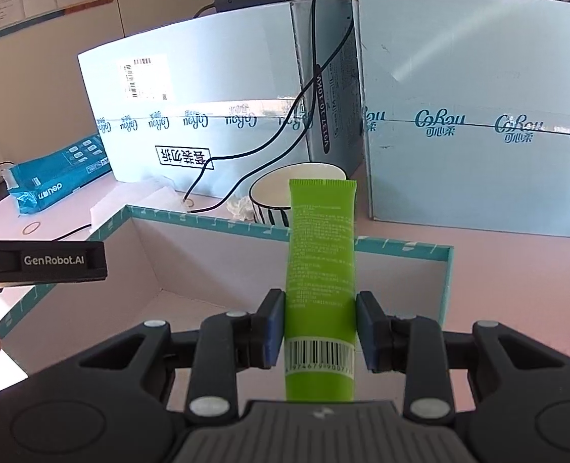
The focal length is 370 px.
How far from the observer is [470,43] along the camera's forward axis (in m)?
0.297

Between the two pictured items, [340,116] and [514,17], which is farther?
[340,116]

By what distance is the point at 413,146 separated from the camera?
1.271 ft

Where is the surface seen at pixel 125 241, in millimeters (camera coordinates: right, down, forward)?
(-165, 12, 364)

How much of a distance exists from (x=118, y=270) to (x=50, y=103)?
1.901 meters

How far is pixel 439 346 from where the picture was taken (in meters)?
0.076

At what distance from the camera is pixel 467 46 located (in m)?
0.301

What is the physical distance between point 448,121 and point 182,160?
1.338 ft

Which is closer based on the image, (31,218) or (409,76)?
(409,76)

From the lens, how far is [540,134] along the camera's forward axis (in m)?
0.315

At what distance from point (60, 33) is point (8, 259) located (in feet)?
7.196

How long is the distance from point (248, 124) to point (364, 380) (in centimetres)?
34.1

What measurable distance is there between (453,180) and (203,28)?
0.357 metres

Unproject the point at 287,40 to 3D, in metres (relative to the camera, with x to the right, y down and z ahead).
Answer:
(0.000, -0.208, 0.374)

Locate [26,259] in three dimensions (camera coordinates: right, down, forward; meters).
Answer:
(-0.117, 0.014, 0.140)

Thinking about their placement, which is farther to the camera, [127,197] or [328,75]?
[127,197]

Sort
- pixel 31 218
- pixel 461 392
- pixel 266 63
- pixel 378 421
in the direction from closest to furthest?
pixel 378 421
pixel 461 392
pixel 266 63
pixel 31 218

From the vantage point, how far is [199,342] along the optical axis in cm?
8.2

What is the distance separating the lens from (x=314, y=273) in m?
0.128

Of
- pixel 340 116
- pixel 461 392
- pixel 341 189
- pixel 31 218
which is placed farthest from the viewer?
pixel 31 218

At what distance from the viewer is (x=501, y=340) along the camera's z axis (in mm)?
76

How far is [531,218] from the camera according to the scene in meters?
0.375

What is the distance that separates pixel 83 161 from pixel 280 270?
25.81 inches
